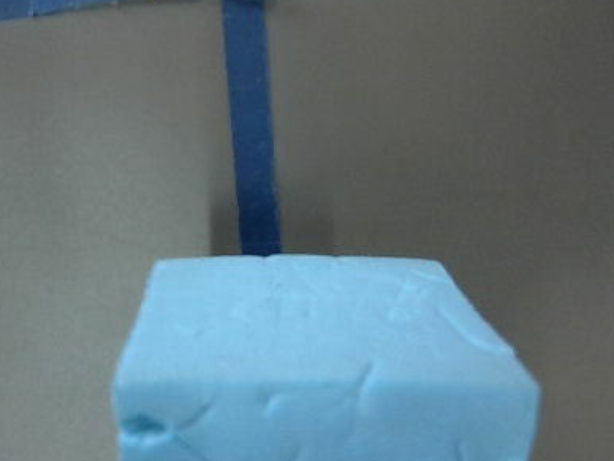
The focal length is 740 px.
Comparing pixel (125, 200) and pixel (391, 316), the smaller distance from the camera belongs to pixel (391, 316).
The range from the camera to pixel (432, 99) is 17.6 centimeters.
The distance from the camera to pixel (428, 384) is 10.8 centimeters.
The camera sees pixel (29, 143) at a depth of 17.8 centimeters.
